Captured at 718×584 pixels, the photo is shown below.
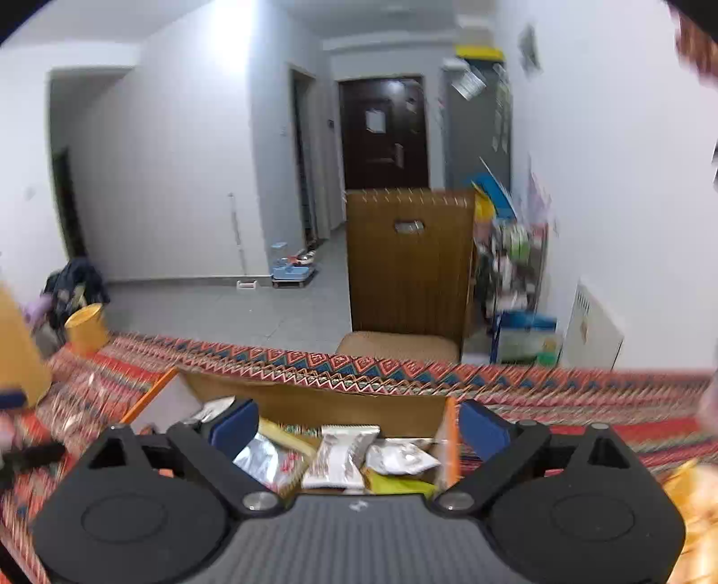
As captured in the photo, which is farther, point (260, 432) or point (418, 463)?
point (260, 432)

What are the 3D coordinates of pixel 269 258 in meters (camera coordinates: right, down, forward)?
(-0.772, -0.555, 2.705)

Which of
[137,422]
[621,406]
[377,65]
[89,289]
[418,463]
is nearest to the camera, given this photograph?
[418,463]

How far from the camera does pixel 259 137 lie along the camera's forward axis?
7.590ft

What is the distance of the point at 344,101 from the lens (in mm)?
3770

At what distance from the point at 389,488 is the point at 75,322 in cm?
70.2

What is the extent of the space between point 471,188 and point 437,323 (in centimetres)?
176.8

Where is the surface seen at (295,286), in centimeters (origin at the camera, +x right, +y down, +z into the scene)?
(-54.3, -31.7, 273.7)

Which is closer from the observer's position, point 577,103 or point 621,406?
point 621,406

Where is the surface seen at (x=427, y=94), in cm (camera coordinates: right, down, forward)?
(86.4, -297.9, 351.0)

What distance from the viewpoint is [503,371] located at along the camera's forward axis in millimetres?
433

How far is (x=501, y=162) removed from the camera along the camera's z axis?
230.3cm

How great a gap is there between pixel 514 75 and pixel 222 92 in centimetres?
224.7

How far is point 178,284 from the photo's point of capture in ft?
10.014

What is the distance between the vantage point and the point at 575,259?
1.162 metres

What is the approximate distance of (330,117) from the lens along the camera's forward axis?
12.279 ft

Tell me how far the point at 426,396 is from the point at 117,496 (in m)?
0.282

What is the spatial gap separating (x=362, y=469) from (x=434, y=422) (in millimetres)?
84

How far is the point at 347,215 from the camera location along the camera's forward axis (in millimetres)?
979

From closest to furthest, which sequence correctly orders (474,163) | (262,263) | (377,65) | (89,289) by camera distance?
(89,289) < (474,163) < (262,263) < (377,65)

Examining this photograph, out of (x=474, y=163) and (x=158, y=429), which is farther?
(x=474, y=163)

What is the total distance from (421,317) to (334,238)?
316.8cm

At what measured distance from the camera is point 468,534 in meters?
0.046
